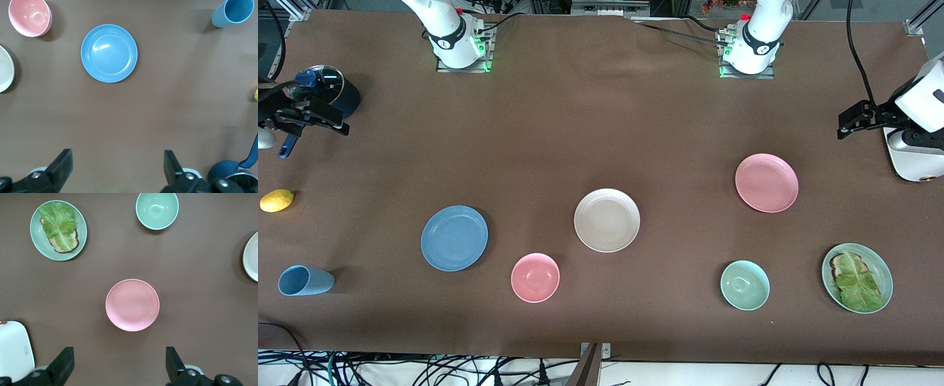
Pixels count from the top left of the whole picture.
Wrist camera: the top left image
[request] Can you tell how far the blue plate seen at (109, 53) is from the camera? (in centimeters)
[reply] 56.0 centimeters.
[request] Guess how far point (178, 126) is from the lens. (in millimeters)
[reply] 604 millimeters.
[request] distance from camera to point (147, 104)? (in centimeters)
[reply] 59.4 centimeters.
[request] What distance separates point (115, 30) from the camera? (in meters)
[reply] 0.539 meters.
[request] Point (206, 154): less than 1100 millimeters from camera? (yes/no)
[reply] Yes.
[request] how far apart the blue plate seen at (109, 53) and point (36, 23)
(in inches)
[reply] 11.0 inches.
